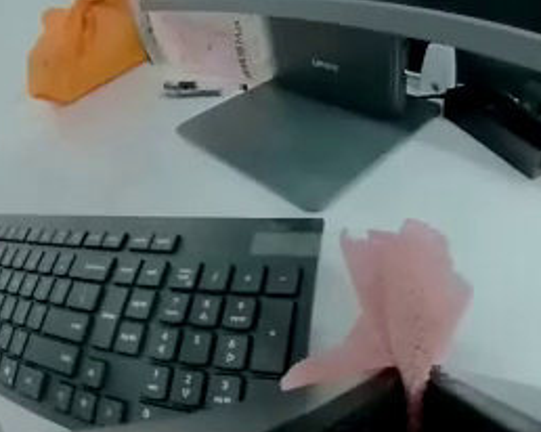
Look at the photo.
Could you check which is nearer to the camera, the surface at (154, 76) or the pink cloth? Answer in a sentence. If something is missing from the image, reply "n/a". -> The pink cloth is closest.
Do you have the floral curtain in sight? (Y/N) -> N
